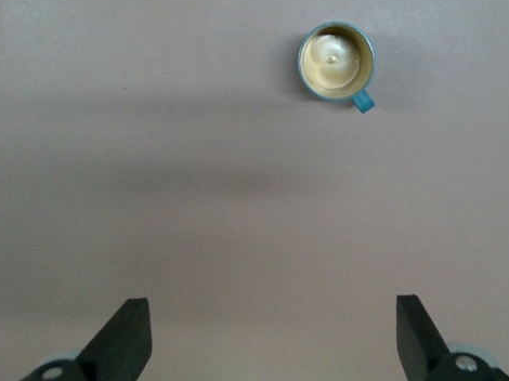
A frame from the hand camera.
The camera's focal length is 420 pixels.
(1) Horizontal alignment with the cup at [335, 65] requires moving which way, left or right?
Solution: Right.
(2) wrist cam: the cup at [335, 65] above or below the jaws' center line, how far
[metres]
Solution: 0.12 metres up.
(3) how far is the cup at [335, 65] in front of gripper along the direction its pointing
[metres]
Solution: Approximately 0.39 metres.
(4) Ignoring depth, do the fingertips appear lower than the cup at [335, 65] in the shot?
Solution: Yes.
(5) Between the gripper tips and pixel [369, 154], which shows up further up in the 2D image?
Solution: Pixel [369, 154].
